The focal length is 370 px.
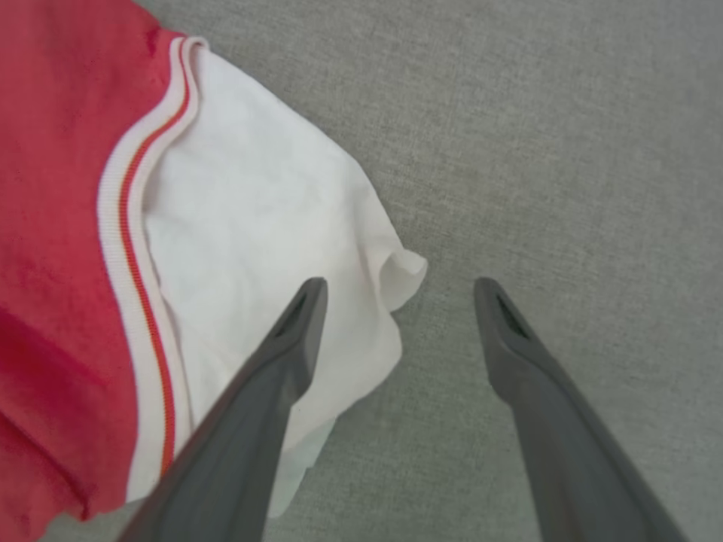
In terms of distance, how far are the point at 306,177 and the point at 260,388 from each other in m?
0.081

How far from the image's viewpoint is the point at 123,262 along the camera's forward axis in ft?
0.445

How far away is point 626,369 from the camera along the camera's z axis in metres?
0.155

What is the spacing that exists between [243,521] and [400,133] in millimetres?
136

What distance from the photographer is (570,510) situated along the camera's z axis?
2.11 inches

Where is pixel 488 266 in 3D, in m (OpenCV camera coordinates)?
(0.053, -0.002, 0.150)

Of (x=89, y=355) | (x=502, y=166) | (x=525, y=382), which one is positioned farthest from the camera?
(x=502, y=166)

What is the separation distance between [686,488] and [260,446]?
20.9 centimetres

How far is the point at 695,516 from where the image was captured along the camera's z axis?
0.159 metres

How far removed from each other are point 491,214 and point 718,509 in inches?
7.44

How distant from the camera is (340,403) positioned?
14.0cm

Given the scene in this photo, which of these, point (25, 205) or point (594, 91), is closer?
point (25, 205)

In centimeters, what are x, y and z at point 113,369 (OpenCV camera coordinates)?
(-8.5, 3.4, 13.2)

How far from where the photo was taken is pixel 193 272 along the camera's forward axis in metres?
0.138

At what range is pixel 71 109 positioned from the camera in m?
0.134

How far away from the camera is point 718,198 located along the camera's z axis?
0.533ft

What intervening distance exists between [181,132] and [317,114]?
0.050 metres

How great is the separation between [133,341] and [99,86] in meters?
0.091

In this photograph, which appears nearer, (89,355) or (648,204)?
(89,355)

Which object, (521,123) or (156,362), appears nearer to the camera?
(156,362)

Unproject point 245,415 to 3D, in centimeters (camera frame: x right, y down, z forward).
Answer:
(-2.1, 2.6, 6.9)

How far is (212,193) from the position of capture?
0.139 m

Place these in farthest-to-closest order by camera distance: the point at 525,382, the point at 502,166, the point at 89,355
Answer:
the point at 502,166
the point at 89,355
the point at 525,382
